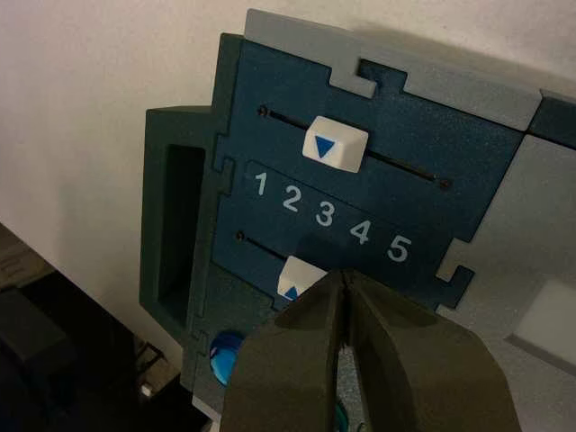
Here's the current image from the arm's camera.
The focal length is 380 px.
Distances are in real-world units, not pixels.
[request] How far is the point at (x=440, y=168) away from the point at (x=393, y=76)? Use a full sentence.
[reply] In the real scene, the point at (x=440, y=168) and the point at (x=393, y=76) are separated by 3.2 cm, point to point.
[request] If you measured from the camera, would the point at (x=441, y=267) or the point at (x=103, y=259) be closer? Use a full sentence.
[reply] Of the two, the point at (x=441, y=267) and the point at (x=103, y=259), the one nearest the camera is the point at (x=441, y=267).
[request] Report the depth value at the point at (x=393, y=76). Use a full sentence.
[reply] From the viewpoint of this photo, the point at (x=393, y=76) is 11.6 cm away.
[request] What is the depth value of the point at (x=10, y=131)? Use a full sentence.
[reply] In camera coordinates, the point at (x=10, y=131) has a depth of 43.0 cm.
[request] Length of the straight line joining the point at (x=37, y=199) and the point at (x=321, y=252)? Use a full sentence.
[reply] The 3D distance between the point at (x=37, y=199) and the point at (x=321, y=252) comes to 41.2 cm.
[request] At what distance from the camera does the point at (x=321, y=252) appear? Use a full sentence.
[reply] Relative to the camera, the point at (x=321, y=252) sits at a depth of 15.0 cm.
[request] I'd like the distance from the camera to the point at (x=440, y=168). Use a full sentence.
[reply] The camera is separated from the point at (x=440, y=168) by 11.6 cm.
